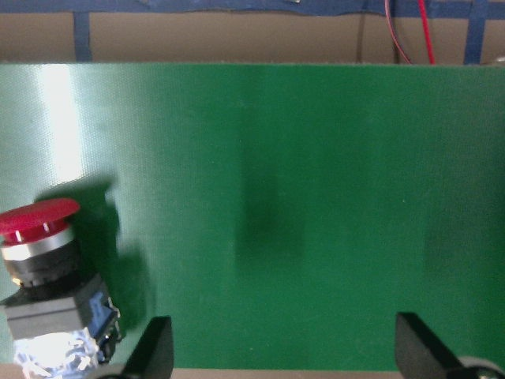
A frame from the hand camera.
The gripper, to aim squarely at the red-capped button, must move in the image up.
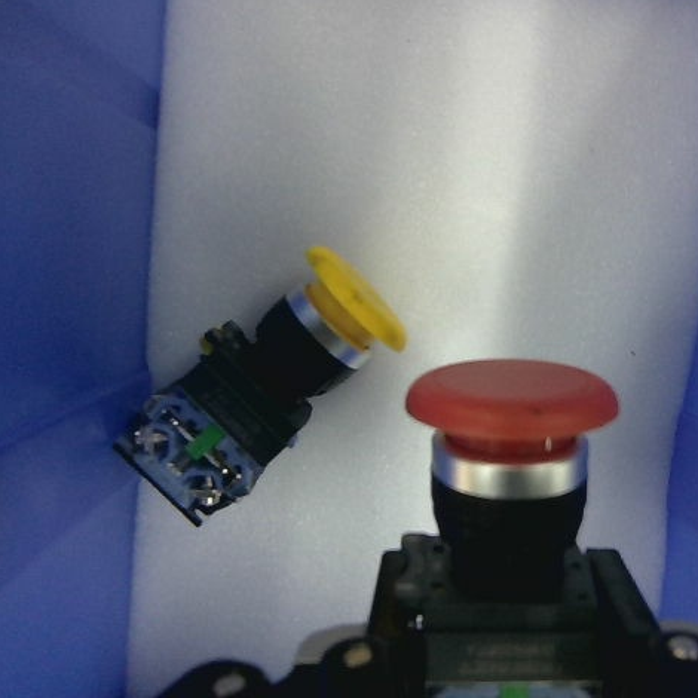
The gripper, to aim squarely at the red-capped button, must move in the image up.
